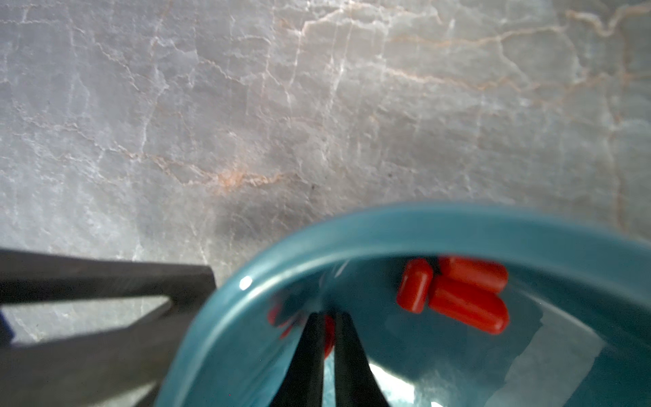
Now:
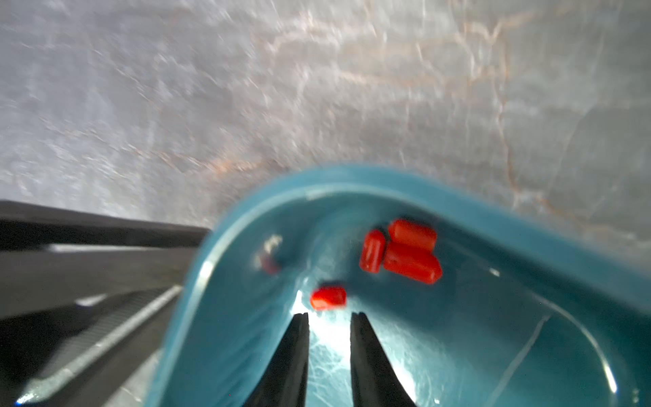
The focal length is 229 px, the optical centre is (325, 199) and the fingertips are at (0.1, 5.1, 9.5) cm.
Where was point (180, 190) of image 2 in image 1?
[179, 204]
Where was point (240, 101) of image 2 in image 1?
[256, 99]
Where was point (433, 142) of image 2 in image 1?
[513, 167]
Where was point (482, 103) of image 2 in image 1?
[586, 118]
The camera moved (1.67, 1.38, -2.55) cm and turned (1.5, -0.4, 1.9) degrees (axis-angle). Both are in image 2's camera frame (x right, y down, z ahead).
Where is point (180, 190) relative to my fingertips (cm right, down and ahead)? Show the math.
Match in image 1: (179, 204)
Lens distortion: small
Corrected for the turn = (179, 204) rotated by (-1.5, 0.4, -1.9) degrees = (181, 215)
Shift in y = 215 − 190 = 25 px
Pixels from centre = 215 − 199 = 16 px
Depth = (focal length × move down − pixels from centre × move ahead) ÷ shift = (229 × 1.38 − 16 × (-2.55)) ÷ 25 = (316.02 − (-40.8)) ÷ 25 = 356.82 ÷ 25 = 14.3 cm
Right of the camera = (x − centre x) × depth ÷ focal length = (180 − 325) × 14.3 ÷ 229 = -9.1 cm
Down from the camera = (y − centre y) × depth ÷ focal length = (190 − 199) × 14.3 ÷ 229 = -0.6 cm
From the fingertips = (right, down, depth) − fingertips = (-9.1, -0.6, 14.3) − (0.1, 5.1, 9.5) = (-9.2, -5.7, 4.8) cm
Between the fingers? no
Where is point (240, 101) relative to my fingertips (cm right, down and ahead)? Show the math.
Match in image 1: (256, 99)
Lens distortion: small
Corrected for the turn = (256, 99) rotated by (-1.5, 0.4, -1.9) degrees = (255, 109)
Shift in x = 255 − 240 = 15 px
Pixels from centre = 255 − 325 = -70 px
Depth = (focal length × move right − pixels from centre × move ahead) ÷ shift = (229 × 1.67 − (-70) × (-2.55)) ÷ 15 = (382.43 − 178.5) ÷ 15 = 203.93 ÷ 15 = 13.6 cm
Right of the camera ≈ -5.1 cm
Down from the camera ≈ -5.4 cm
From the fingertips = (right, down, depth) − fingertips = (-5.1, -5.4, 13.6) − (0.1, 5.1, 9.5) = (-5.2, -10.5, 4.1) cm
Between the fingers? no
